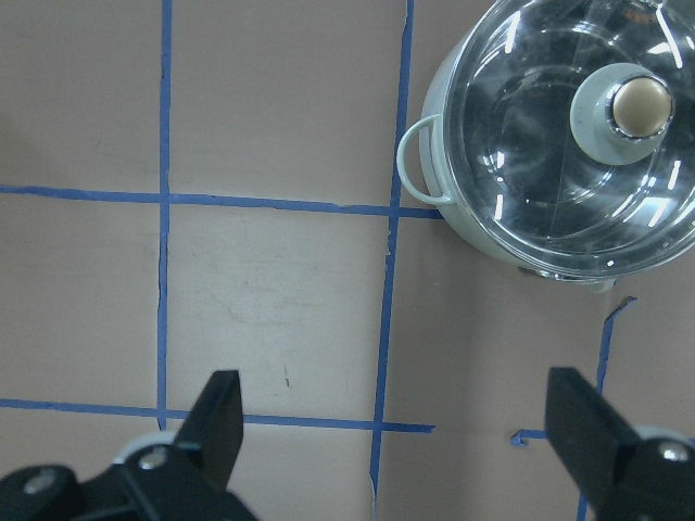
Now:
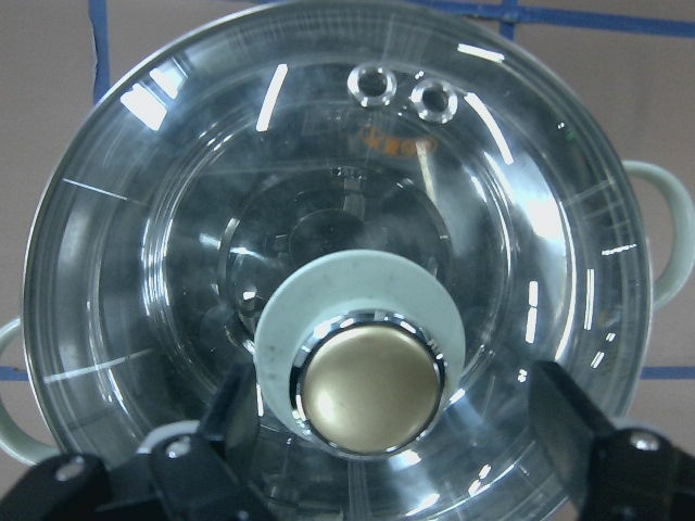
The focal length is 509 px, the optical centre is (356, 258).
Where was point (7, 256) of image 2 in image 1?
[344, 131]
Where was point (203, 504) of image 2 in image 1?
on the gripper
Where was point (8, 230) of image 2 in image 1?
[347, 115]
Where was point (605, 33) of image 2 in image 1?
out of view
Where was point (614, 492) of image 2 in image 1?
on the gripper
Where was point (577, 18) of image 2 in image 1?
out of view
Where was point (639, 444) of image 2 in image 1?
on the gripper
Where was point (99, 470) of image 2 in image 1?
on the gripper
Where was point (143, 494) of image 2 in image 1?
on the gripper
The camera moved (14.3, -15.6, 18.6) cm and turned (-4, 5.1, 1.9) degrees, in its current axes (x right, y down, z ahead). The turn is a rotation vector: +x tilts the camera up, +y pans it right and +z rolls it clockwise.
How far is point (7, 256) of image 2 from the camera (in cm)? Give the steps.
Match in image 1: (344, 131)
Lens distortion: small
Without the rotation = (344, 131) rotated by (4, -5.1, -1.9) degrees = (293, 93)
Parallax in x = 293 − 7 = 286 px
Pixels from centre = 293 − 356 = -63 px
Depth = (focal length × move right − pixels from centre × move ahead) / parallax = (509 × 14.3 − (-63) × 18.6) / 286 = (7278.7 − (-1171.8)) / 286 = 8450.5 / 286 = 29.5 cm
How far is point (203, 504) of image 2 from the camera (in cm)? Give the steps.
Match in image 1: it moves with the camera, so can't triangulate
Estimated depth ≈ 7.9 cm
